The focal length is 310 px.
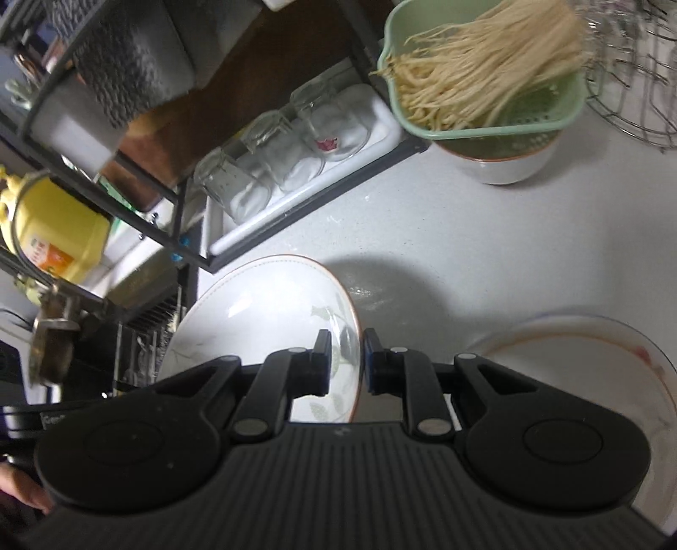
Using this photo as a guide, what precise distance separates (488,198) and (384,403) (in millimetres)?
185

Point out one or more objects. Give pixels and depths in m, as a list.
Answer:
- white bowl [503,163]: 0.182 m

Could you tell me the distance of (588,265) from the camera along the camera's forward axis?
0.18 metres

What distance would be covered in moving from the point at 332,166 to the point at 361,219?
7.9 centimetres

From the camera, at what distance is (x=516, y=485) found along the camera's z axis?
3.6 centimetres

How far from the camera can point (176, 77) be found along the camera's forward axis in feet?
0.63

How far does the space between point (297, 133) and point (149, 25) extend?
0.661 feet

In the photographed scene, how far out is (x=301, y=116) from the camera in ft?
1.00

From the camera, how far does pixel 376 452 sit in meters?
0.05

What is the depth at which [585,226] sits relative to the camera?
19.2 centimetres

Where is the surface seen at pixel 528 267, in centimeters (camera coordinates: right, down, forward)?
(13.7, 0.5, 20.4)

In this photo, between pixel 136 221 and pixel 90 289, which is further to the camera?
pixel 90 289

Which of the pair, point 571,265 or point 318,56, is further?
point 318,56

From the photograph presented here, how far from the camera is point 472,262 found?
8.97 inches

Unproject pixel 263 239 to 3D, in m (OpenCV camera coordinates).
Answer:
(-0.090, -0.024, 0.346)

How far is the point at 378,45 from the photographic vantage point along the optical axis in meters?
0.20

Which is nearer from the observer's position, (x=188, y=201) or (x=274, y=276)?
(x=274, y=276)

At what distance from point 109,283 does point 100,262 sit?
0.06 m
